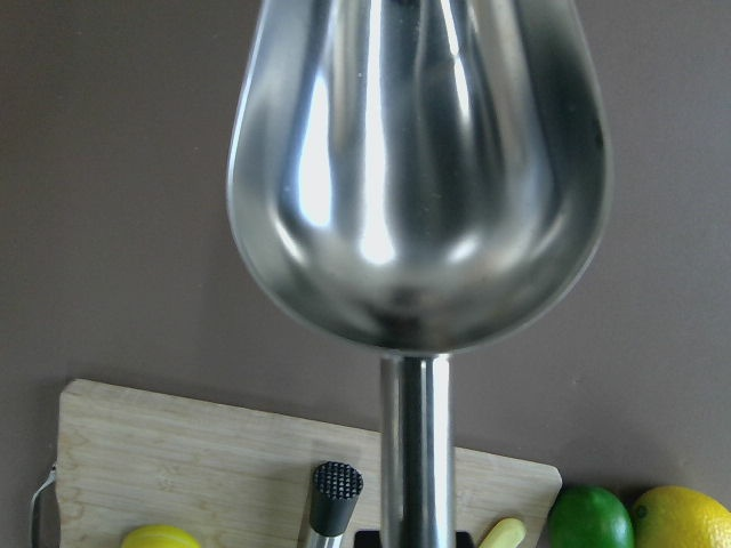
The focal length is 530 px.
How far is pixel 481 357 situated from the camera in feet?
1.120

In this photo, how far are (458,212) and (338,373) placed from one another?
0.222 metres

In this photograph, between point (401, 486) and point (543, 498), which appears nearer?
point (401, 486)

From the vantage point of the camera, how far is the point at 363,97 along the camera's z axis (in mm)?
145

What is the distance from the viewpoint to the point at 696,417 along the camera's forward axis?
0.357 metres

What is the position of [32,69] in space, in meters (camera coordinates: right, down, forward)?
(-0.180, -0.109, 0.282)

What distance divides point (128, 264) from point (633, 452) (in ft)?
1.168

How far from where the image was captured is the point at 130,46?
0.280 m

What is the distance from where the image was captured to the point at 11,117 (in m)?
0.290

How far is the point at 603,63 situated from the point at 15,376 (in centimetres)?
40.3

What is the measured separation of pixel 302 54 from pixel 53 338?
28.1 centimetres

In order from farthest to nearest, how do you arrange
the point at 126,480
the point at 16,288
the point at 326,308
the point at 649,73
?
the point at 126,480 > the point at 16,288 > the point at 649,73 > the point at 326,308

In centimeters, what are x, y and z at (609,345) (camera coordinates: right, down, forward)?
(15.6, 4.7, 34.0)

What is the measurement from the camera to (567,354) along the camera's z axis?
0.341m

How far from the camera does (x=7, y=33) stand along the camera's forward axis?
277 mm

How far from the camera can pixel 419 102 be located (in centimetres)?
14.8

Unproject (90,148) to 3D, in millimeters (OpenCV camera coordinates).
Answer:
(-155, -69, 296)

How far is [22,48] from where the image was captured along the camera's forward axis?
0.916 feet

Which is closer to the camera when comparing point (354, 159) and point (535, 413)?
point (354, 159)

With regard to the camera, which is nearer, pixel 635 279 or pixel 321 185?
pixel 321 185

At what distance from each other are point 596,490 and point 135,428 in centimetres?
30.4

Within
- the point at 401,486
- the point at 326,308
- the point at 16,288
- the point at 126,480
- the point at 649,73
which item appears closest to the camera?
the point at 401,486

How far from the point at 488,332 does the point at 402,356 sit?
35mm
